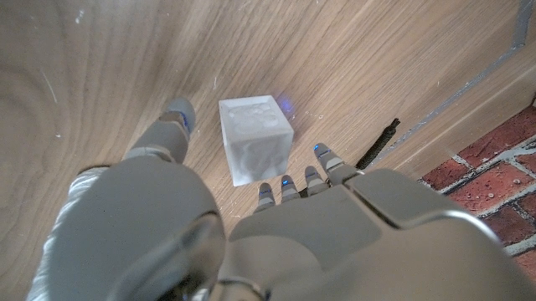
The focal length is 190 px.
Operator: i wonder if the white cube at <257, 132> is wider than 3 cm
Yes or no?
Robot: Yes.
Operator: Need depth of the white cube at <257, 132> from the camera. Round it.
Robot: 14 cm.
